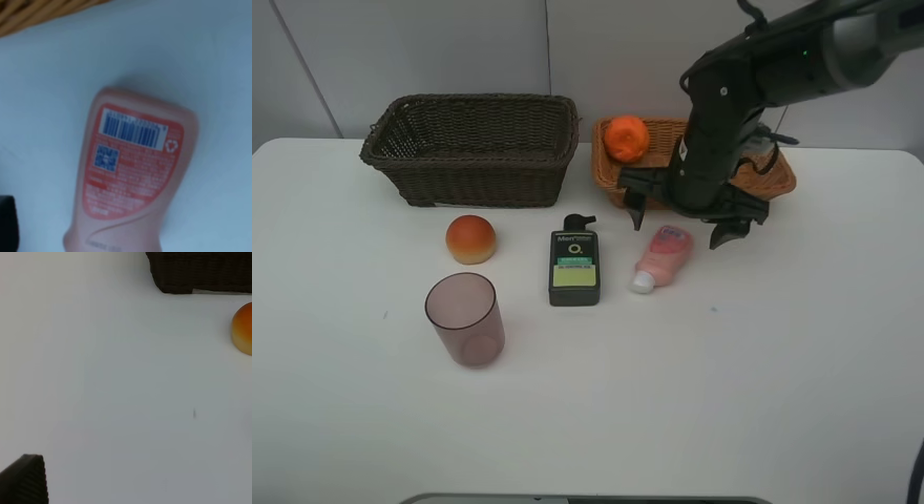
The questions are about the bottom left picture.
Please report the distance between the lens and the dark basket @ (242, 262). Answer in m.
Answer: 0.453 m.
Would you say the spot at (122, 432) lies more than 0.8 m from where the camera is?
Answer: Nope.
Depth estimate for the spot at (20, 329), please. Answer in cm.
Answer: 49.7 cm.
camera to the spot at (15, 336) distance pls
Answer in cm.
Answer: 49.0 cm.
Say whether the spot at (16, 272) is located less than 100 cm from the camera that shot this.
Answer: Yep.
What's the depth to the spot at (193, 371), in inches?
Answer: 17.5 in.
